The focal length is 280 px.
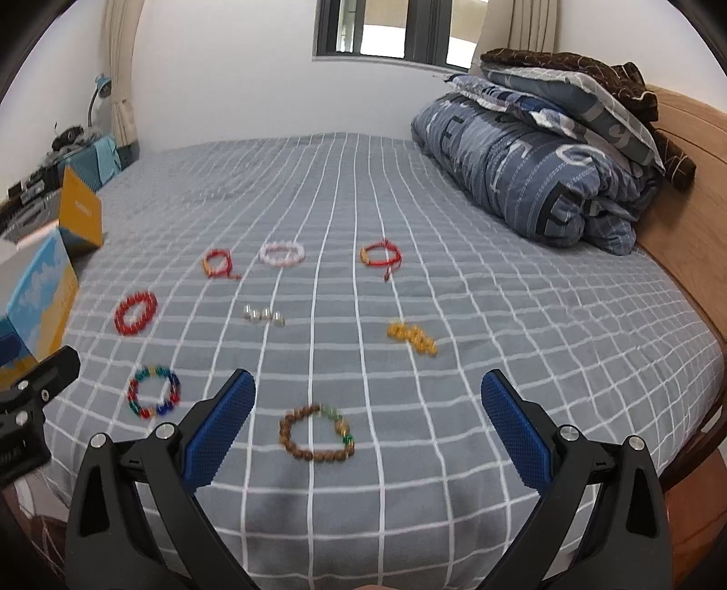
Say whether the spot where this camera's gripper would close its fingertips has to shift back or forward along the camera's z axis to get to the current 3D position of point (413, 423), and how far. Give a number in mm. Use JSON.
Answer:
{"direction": "forward", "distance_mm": 78}

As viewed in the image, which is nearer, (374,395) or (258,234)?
(374,395)

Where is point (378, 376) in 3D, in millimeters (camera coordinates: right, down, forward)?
(7, 73, 246)

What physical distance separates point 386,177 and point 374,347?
2.310 feet

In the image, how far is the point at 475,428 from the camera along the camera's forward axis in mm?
202

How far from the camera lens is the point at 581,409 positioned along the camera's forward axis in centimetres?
20.4

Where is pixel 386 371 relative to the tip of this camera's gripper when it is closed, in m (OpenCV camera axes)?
(0.013, 0.033, 0.122)

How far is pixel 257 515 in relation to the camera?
0.131 m

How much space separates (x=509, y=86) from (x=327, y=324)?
0.857 metres

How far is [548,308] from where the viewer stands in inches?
12.91

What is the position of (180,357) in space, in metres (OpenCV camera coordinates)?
(-0.193, 0.062, 0.231)

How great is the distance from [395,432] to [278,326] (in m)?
0.162

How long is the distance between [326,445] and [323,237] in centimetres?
35.2

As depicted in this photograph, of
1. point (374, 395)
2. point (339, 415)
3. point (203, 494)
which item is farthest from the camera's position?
point (374, 395)

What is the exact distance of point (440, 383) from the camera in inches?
9.57

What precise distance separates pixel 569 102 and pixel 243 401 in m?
0.726

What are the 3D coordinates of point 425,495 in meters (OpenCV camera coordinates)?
(0.037, 0.137, 0.154)

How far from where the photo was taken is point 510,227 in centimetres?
60.0

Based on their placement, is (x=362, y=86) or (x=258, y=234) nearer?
(x=258, y=234)

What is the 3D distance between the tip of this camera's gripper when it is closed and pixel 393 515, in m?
0.109

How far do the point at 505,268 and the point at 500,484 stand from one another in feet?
1.063

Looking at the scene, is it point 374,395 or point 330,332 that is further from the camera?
point 330,332

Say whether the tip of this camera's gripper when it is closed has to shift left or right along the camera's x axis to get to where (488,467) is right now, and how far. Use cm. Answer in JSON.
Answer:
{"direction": "right", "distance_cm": 8.8}

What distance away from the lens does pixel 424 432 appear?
0.657 ft

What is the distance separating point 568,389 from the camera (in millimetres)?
225

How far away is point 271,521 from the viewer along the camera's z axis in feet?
0.424

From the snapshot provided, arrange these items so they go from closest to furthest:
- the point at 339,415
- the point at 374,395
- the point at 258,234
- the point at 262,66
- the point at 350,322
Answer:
1. the point at 339,415
2. the point at 374,395
3. the point at 350,322
4. the point at 258,234
5. the point at 262,66
